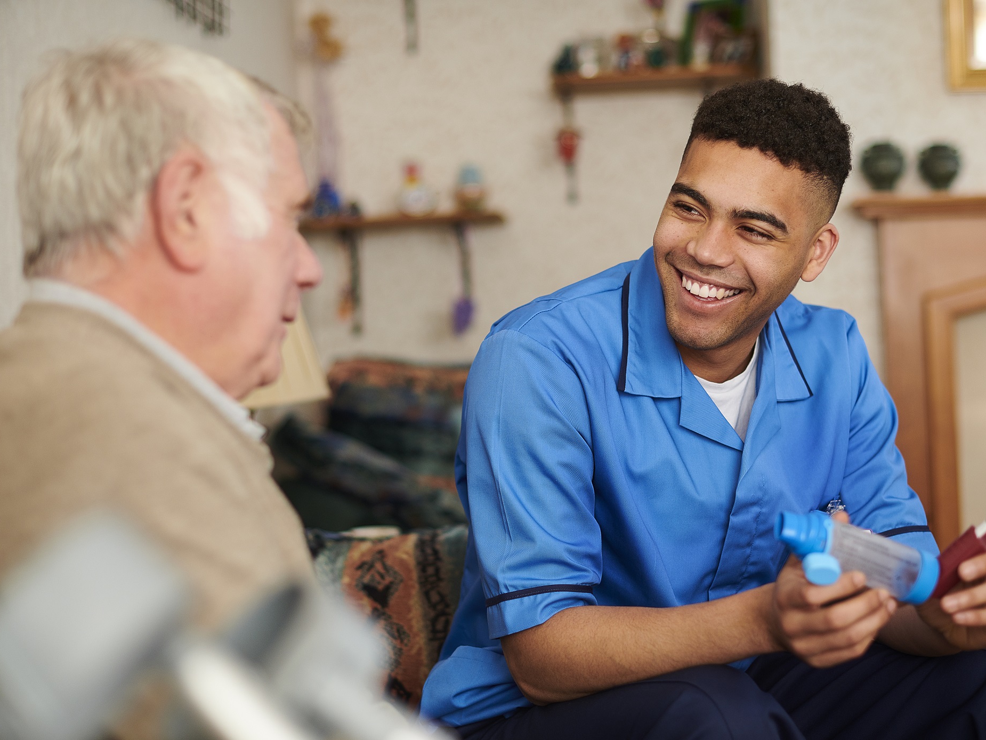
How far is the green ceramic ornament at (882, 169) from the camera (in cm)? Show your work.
Opposite edges: (882, 142), (882, 190)
Actual size ≈ 15.1 cm
Apparent size = 190 - 142 = 48 px
Focal length ≈ 900 px
Depth = focal length × actual size / apparent size = 900 × 15.1 / 48 = 283.1 cm
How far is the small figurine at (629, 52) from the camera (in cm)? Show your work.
Opposite edges: (628, 33), (628, 70)
Actual size ≈ 13.5 cm
Apparent size = 70 - 33 = 37 px
Depth = focal length × actual size / apparent size = 900 × 13.5 / 37 = 328.4 cm
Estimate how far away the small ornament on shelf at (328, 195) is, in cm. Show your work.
Opposite edges: (325, 177), (325, 217)
Actual size ≈ 15.3 cm
Apparent size = 217 - 177 = 40 px
Depth = focal length × actual size / apparent size = 900 × 15.3 / 40 = 344.2 cm
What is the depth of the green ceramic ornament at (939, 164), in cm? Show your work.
Opposite edges: (939, 143), (939, 190)
Actual size ≈ 14.6 cm
Apparent size = 190 - 143 = 47 px
Depth = focal length × actual size / apparent size = 900 × 14.6 / 47 = 279.6 cm
